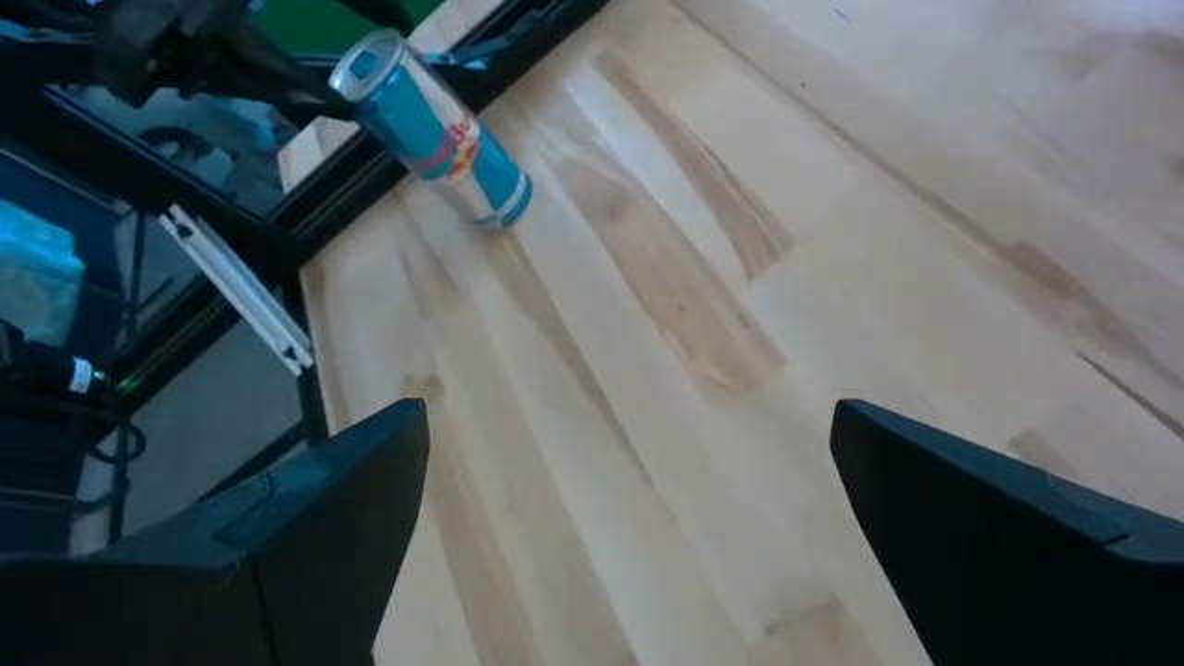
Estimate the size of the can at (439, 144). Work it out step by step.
Actual span ≈ 13.8 cm
Opposite edges: (353, 49), (511, 223)
Apparent span = sqrt((511 - 353)^2 + (223 - 49)^2) = 235 px
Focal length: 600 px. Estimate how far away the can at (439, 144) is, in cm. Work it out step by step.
Depth = focal length * actual span / apparent span = 600 * 13.8 / 235 = 35.2 cm
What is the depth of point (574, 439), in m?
0.328
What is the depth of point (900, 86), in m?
0.321
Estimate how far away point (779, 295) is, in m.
0.306
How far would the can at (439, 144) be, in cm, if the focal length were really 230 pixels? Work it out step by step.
Depth = focal length * actual span / apparent span = 230 * 13.8 / 235 = 13.5 cm
